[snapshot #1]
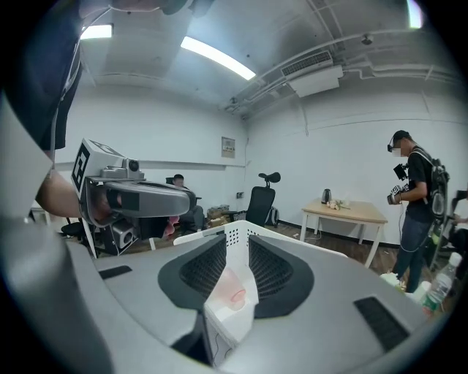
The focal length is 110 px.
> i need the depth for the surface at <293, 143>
about 2.27 m
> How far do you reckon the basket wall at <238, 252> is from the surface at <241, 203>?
about 3.12 m
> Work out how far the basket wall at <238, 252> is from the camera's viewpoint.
about 0.39 m
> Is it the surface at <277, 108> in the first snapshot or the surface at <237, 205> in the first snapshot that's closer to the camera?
the surface at <277, 108> in the first snapshot
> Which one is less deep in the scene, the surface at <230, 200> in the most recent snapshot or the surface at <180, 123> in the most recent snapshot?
the surface at <180, 123> in the most recent snapshot
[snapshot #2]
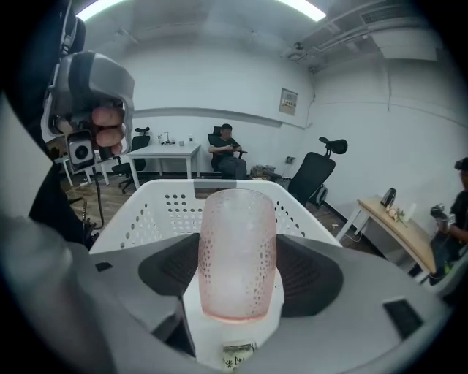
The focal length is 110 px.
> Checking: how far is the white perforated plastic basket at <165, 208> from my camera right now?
about 0.20 m
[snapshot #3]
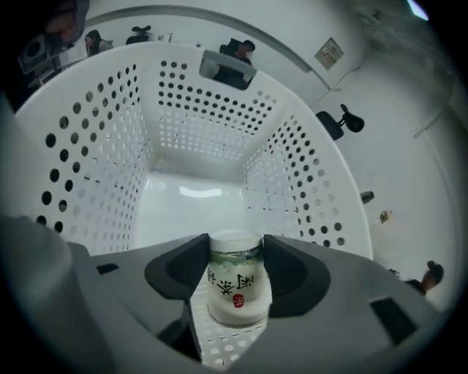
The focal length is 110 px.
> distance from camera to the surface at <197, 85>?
about 0.14 m
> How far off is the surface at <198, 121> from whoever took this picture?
about 0.19 m
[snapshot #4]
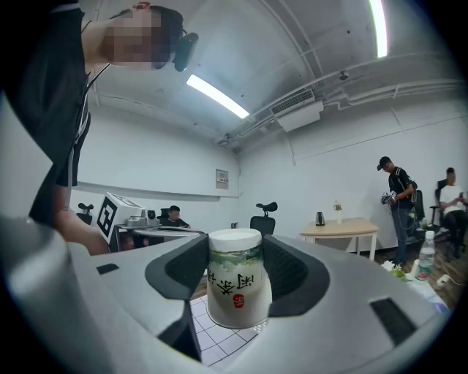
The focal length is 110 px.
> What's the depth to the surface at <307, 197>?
about 2.18 m
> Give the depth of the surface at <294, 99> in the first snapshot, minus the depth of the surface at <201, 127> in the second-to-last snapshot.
1.86 m
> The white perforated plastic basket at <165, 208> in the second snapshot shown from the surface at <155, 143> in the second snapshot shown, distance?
about 2.61 m
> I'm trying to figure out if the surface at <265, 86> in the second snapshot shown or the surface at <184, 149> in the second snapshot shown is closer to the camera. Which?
the surface at <184, 149> in the second snapshot shown
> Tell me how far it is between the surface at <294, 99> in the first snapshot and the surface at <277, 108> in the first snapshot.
about 0.51 m
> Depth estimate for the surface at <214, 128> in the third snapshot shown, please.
about 0.21 m
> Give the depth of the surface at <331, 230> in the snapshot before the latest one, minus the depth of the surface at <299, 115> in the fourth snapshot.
-1.80 m
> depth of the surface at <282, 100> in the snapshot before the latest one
about 0.16 m
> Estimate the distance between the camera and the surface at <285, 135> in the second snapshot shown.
about 2.49 m
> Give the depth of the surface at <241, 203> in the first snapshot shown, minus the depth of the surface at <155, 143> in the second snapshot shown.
1.48 m
